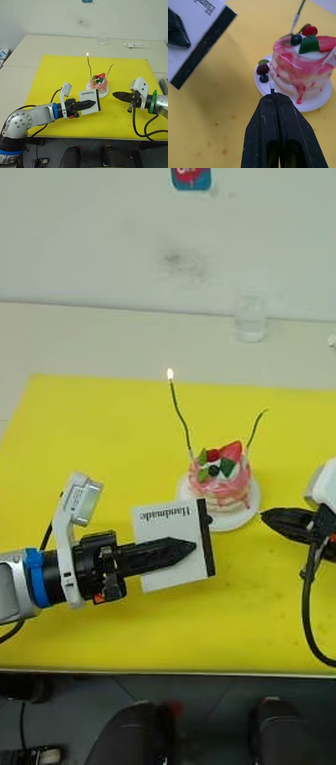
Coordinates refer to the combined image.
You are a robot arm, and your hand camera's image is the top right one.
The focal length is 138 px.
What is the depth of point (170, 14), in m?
0.111
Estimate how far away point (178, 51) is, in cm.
11.6
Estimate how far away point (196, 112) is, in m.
0.181
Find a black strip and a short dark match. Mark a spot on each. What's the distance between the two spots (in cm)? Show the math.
Black strip: pixel (202, 52), depth ≈ 11.1 cm
Short dark match: pixel (272, 86), depth ≈ 10.9 cm
Difference across the image ≈ 6.3 cm
Depth difference = 11.1 - 10.9 = 0.2 cm
Distance = sqrt(difference across the image^2 + depth difference^2) = sqrt(6.3^2 + 0.2^2) = 6.3 cm
